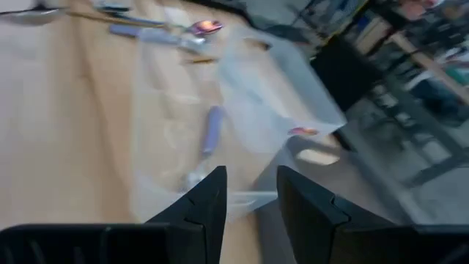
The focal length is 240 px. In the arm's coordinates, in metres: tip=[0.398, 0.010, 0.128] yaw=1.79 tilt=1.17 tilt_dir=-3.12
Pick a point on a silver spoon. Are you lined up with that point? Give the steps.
Silver spoon: at (38, 15)
Where the gripper would land if lowered vertically: (173, 259)
Error right in the image ≈ -0.227 m
Error up in the image ≈ 0.255 m
Image right, in the arm's axes = (cos(yaw), sin(yaw)) = (cos(1.79), sin(1.79)) = (-0.217, 0.976)
Image up, in the arm's axes = (-sin(yaw), cos(yaw)) = (-0.976, -0.217)
Move = error right × image right + error up × image up = -0.227 × (-0.217, 0.976) + 0.255 × (-0.976, -0.217) = (-0.200, -0.277) m
Goal = tip + move = (0.398, 0.010) + (-0.200, -0.277) = (0.198, -0.267) m
Distance to move = √((-0.200)² + (-0.277)²) = 0.342 m
Lined up (within 0.02 m)? 0.342 ≥ 0.02, so no
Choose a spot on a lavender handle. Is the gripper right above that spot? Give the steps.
Lavender handle: at (215, 113)
Where the gripper would land if lowered vertically: (173, 259)
Error right in the image ≈ 0.026 m
Error up in the image ≈ 0.193 m
Image right, in the arm's axes = (cos(yaw), sin(yaw)) = (cos(1.79), sin(1.79)) = (-0.217, 0.976)
Image up, in the arm's axes = (-sin(yaw), cos(yaw)) = (-0.976, -0.217)
Move = error right × image right + error up × image up = 0.026 × (-0.217, 0.976) + 0.193 × (-0.976, -0.217) = (-0.194, -0.017) m
Goal = tip + move = (0.398, 0.010) + (-0.194, -0.017) = (0.204, -0.007) m
Distance to move = √((-0.194)² + (-0.017)²) = 0.195 m
Lined up (within 0.02 m)? 0.195 ≥ 0.02, so no
